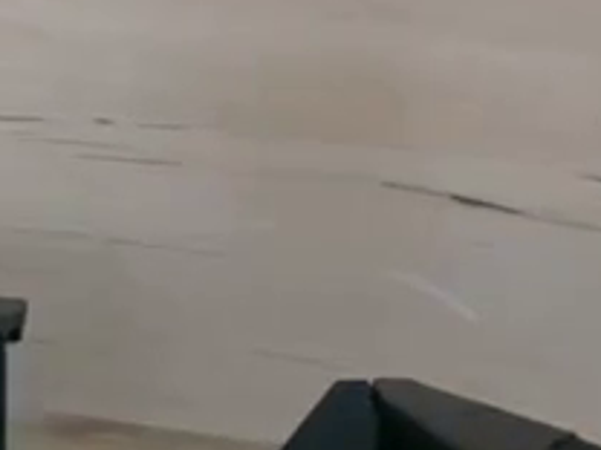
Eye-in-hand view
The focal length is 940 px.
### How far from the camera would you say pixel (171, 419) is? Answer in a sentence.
It's about 13.7 cm away.

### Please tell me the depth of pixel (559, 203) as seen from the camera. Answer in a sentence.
It's roughly 13.3 cm from the lens.

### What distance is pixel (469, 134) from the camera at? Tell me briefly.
Somewhere near 13.2 cm.

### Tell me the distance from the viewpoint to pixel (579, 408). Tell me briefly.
13.7 cm from the camera.

